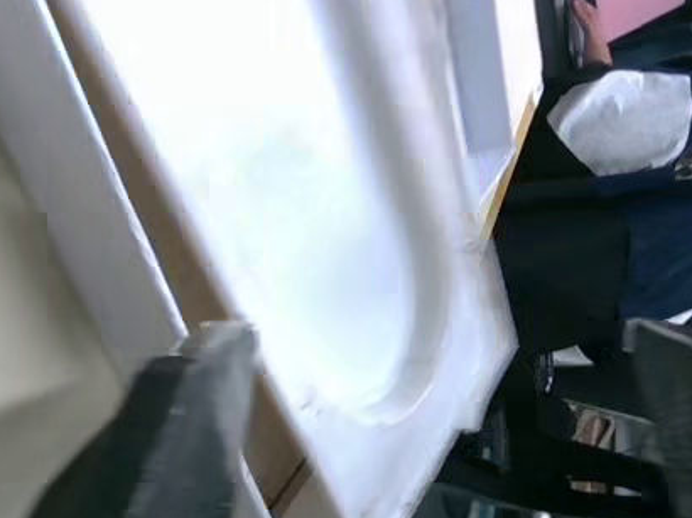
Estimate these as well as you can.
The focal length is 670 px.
- Which is the more faraway one, the surface at 176,377 or the surface at 139,326?
- the surface at 139,326
- How far does the camera sit from the surface at 75,125?
- 3.3 in
- Next, the distance between the surface at 437,360 and the surface at 110,454.
- 4.7 in
- Find the distance between the surface at 437,360 and the camera.
- 7.0 in
